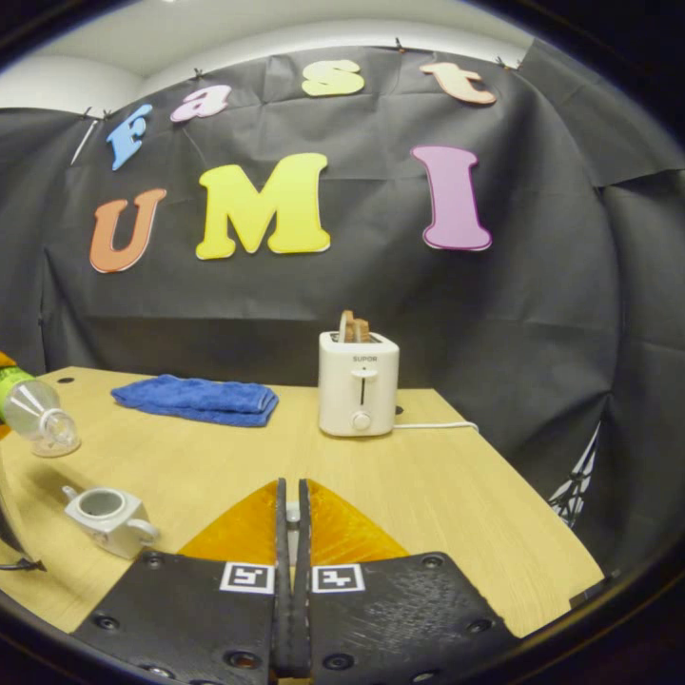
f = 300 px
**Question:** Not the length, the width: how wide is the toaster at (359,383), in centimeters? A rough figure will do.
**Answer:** about 13 cm

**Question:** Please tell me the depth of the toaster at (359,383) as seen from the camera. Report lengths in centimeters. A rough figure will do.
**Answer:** about 45 cm

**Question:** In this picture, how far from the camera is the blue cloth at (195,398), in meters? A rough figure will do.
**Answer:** about 0.59 m

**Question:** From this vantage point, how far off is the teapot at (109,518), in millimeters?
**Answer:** about 170 mm

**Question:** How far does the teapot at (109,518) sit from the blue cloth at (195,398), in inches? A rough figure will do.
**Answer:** about 17 in

